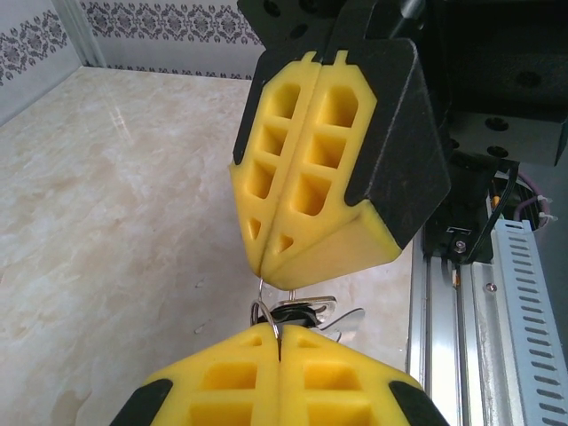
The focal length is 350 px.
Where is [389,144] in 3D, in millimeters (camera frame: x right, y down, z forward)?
(25, -16, 79)

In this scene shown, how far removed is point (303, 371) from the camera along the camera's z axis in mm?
70

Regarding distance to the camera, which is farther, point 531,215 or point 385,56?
point 531,215

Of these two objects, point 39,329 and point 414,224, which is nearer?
point 414,224

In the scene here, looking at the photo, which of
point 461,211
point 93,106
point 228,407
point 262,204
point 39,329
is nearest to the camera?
point 228,407

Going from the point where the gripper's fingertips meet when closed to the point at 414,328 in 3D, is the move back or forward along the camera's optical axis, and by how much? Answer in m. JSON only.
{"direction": "forward", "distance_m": 0.235}

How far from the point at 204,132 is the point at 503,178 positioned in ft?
1.416

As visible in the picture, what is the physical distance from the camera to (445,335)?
323 mm

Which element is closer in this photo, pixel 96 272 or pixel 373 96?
pixel 373 96

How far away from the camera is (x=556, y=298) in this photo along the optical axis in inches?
13.32

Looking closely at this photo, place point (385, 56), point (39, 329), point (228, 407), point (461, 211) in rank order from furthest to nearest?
point (461, 211)
point (39, 329)
point (385, 56)
point (228, 407)

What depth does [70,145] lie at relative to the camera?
1.840 feet

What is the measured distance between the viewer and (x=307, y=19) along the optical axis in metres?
0.110

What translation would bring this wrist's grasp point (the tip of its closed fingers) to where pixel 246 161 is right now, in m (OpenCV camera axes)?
(-0.011, -0.051, 0.014)

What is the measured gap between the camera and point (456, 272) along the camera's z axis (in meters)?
0.368

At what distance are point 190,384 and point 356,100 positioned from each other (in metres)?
0.073

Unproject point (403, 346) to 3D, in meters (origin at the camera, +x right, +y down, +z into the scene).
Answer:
(0.115, 0.120, 0.318)

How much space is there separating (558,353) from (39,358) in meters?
0.476

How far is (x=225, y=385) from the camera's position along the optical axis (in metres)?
0.075

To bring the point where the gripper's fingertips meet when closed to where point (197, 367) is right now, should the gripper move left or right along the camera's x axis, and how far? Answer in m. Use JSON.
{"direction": "left", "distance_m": 0.017}

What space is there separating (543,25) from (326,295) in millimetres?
301

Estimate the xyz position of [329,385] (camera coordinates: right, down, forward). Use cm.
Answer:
(1.1, 3.6, 7.4)

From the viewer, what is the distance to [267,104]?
10.4 cm

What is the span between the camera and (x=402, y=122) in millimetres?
80

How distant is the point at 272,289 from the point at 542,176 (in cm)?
38.2

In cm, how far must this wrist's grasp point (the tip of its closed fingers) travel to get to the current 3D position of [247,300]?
27.2

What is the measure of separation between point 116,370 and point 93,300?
8.7cm
